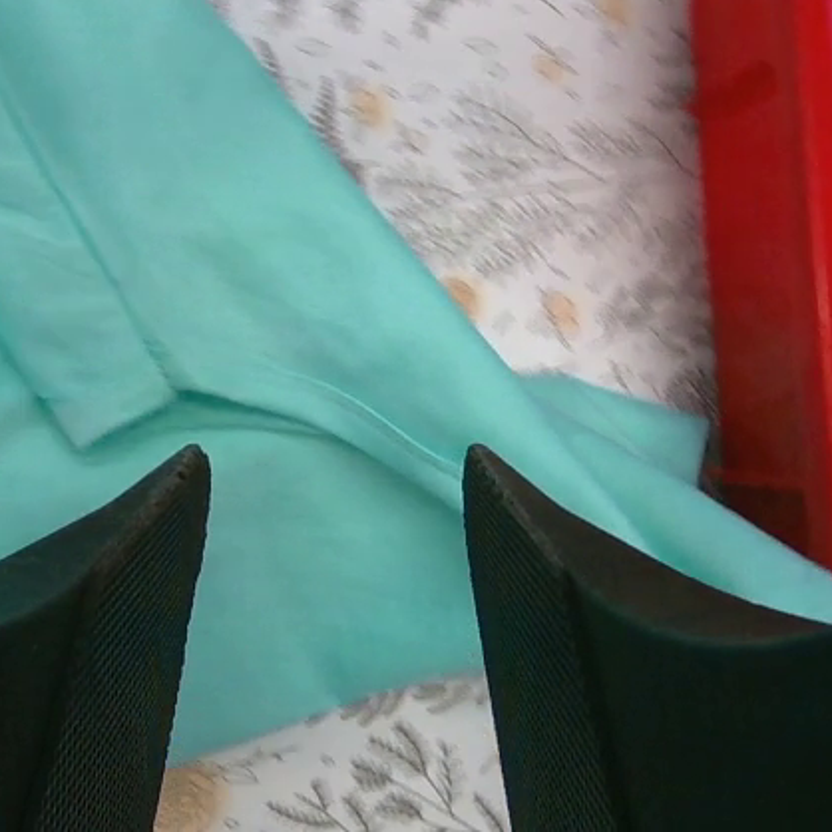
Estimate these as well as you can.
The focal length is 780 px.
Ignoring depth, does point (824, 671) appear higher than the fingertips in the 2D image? No.
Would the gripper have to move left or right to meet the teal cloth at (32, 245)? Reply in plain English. For alignment with the teal cloth at (32, 245), the direction of travel is left.
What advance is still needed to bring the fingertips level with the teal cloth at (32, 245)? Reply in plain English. The remaining forward travel before the fingers are even with the teal cloth at (32, 245) is 4.4 in.
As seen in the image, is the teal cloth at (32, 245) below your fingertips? No.
